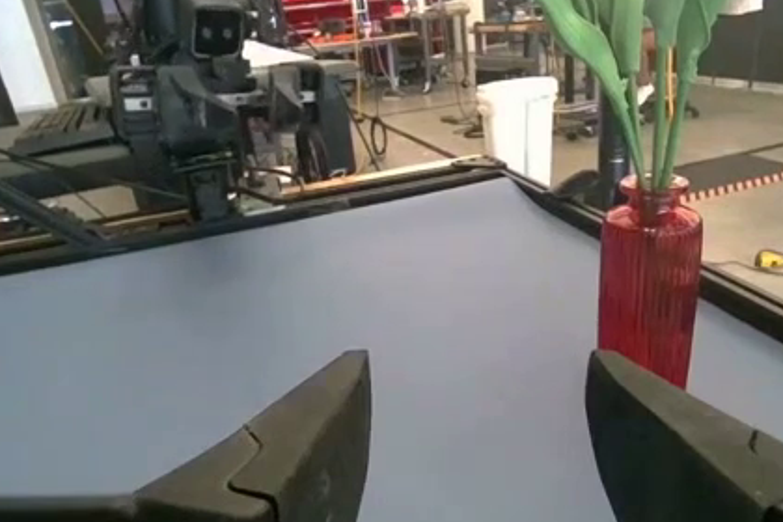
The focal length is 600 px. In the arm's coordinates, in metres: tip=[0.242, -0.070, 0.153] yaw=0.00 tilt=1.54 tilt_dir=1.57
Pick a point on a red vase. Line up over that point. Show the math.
Red vase: pixel (649, 284)
Where the gripper would land: below the image
Gap right in the image ≈ 0.101 m
Gap up in the image ≈ 0.195 m
Image right, in the arm's axes = (cos(yaw), sin(yaw)) = (cos(0.00), sin(0.00)) = (1.000, 0.000)
Image up, in the arm's axes = (-sin(yaw), cos(yaw)) = (0.000, 1.000)
Move = gap right * image right + gap up * image up = 0.101 * (1.000, 0.000) + 0.195 * (0.000, 1.000) = (0.101, 0.195) m
Target = tip + move = (0.242, -0.070) + (0.101, 0.195) = (0.343, 0.125) m
Distance to move = sqrt(0.101^2 + 0.195^2) = 0.220 m
Lined up already (within 0.02 m)? 0.220 >= 0.02, so no
